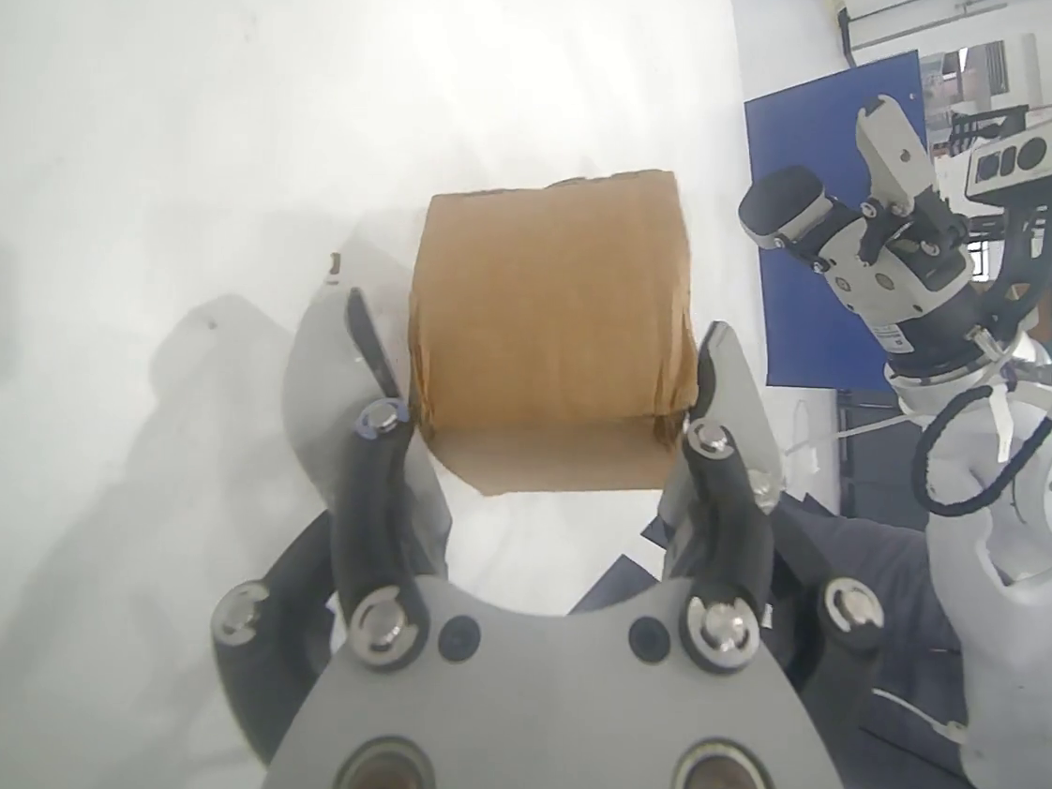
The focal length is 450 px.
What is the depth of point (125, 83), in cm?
11.9
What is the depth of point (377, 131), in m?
0.181
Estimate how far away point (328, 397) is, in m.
0.093
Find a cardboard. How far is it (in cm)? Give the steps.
Position in the image: (554, 354)
Opposite edges: (410, 344), (691, 327)
Size in the image = √((691 − 410)² + (344 − 327)²) = 282 px
Physical size ≈ 6.8 cm
Distance = focal length × physical size / size in the image = 450 × 6.8 / 282 = 10.9 cm
